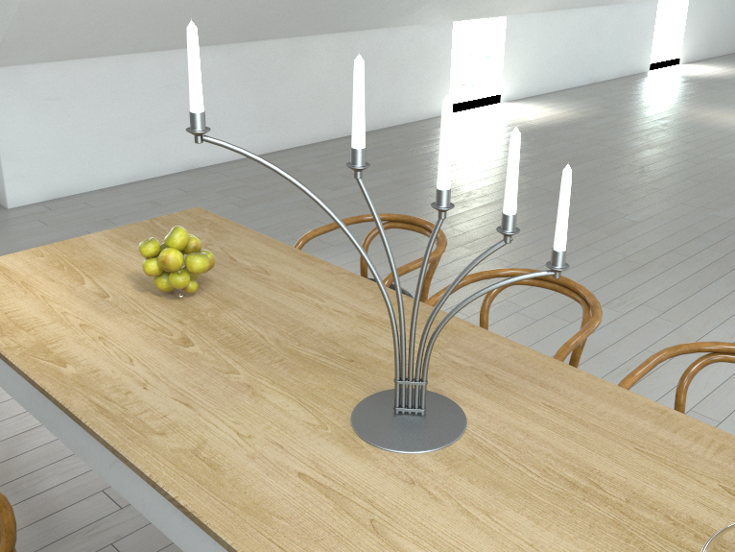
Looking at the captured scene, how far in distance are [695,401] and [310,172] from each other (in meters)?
3.72

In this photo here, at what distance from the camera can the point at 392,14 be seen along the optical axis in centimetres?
725

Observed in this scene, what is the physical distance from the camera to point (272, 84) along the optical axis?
6814 mm

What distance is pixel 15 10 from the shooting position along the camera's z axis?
15.6 ft

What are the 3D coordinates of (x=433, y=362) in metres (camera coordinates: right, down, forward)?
(0.17, 0.22, 2.19)

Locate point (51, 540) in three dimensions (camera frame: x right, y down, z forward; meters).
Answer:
(-0.99, 0.83, 2.76)

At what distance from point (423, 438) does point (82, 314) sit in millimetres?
1108

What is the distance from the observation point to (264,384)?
209cm

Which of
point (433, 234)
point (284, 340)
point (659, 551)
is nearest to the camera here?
point (659, 551)

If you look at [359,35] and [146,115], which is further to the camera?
[359,35]

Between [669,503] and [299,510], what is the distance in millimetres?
728

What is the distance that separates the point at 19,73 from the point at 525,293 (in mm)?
3449

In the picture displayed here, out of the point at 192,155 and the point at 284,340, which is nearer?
the point at 284,340

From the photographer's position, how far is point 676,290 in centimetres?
457

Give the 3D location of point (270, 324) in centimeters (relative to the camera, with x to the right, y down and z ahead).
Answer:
(-27, 13, 238)

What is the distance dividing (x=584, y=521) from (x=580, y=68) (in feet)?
29.5

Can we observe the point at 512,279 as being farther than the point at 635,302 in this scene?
No

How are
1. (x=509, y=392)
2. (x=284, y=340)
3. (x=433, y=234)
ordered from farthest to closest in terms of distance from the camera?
(x=284, y=340), (x=509, y=392), (x=433, y=234)

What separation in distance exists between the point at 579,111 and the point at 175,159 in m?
4.35

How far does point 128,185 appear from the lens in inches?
241

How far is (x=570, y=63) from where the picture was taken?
9.69 m

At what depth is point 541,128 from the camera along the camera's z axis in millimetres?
7961

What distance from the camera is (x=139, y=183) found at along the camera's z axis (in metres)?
6.17
